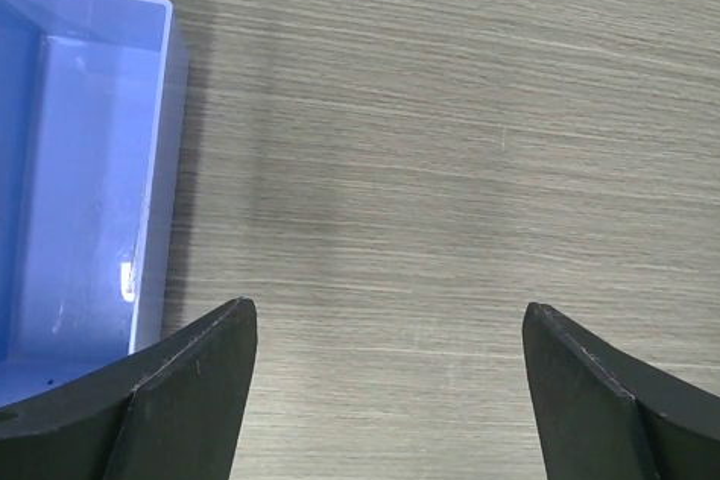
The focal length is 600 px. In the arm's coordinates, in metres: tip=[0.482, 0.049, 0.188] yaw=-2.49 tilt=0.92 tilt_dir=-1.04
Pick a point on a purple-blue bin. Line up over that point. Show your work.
Purple-blue bin: pixel (55, 187)
Where the gripper would land: (339, 288)
Offset right in the image ≈ -0.139 m
Offset up in the image ≈ 0.048 m
Image right, in the arm's axes = (cos(yaw), sin(yaw)) = (cos(-2.49), sin(-2.49)) = (-0.795, -0.606)
Image up, in the arm's axes = (-sin(yaw), cos(yaw)) = (0.606, -0.795)
Move = offset right × image right + offset up × image up = -0.139 × (-0.795, -0.606) + 0.048 × (0.606, -0.795) = (0.140, 0.046) m
New position = tip + move = (0.482, 0.049) + (0.140, 0.046) = (0.622, 0.095) m
Distance to move = √(0.140² + 0.046²) = 0.147 m
Lined up already (within 0.02 m)? 0.147 ≥ 0.02, so no
